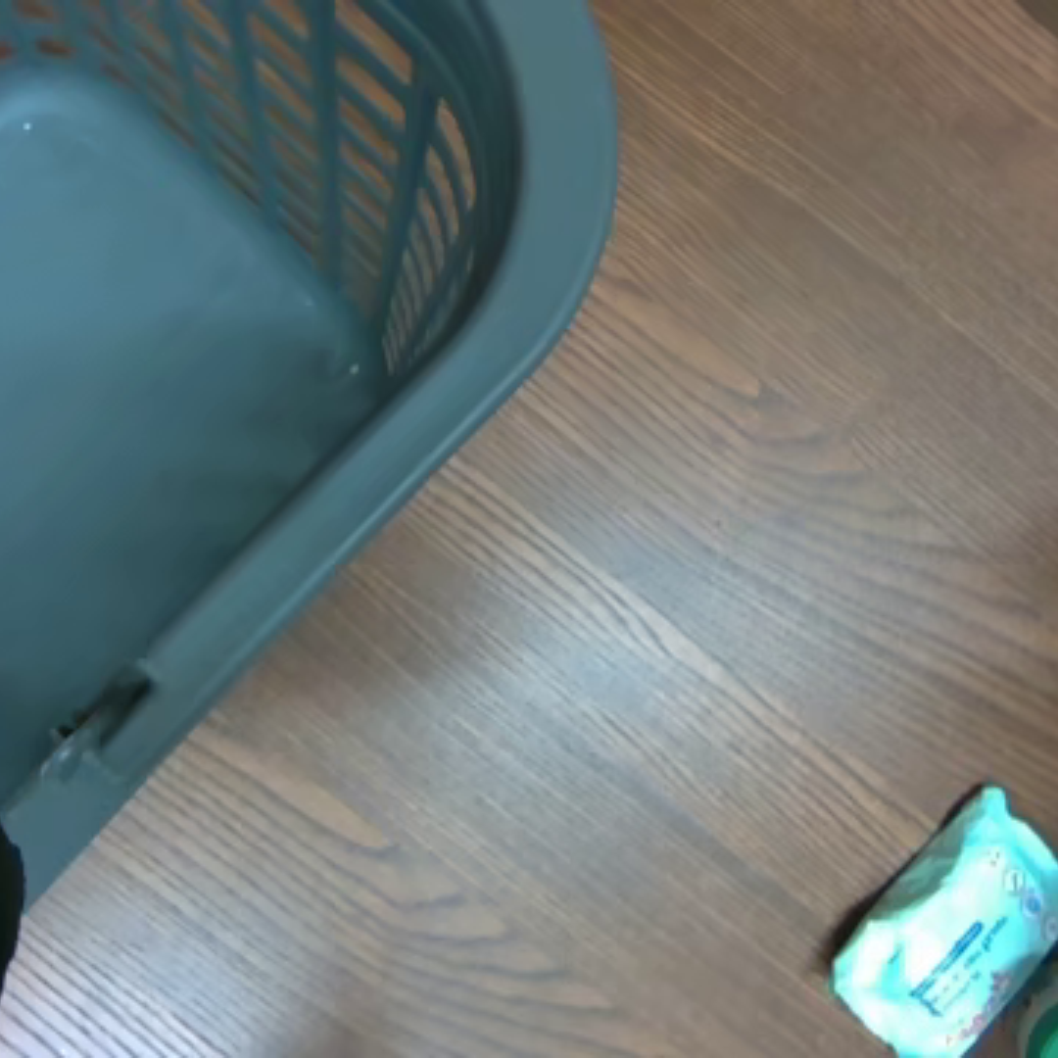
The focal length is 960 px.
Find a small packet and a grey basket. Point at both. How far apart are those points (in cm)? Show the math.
Small packet: pixel (971, 915), depth ≈ 44.9 cm
Grey basket: pixel (83, 277), depth ≈ 43.6 cm
Offset in the image plane ≈ 51.0 cm
Depth offset = 44.9 - 43.6 = 1.3 cm
Distance = √(offset in the image plane² + depth offset²) = √(51.0² + 1.3²) = 51.0 cm
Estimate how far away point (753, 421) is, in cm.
47.7
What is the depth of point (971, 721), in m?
0.481
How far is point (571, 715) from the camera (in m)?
0.458
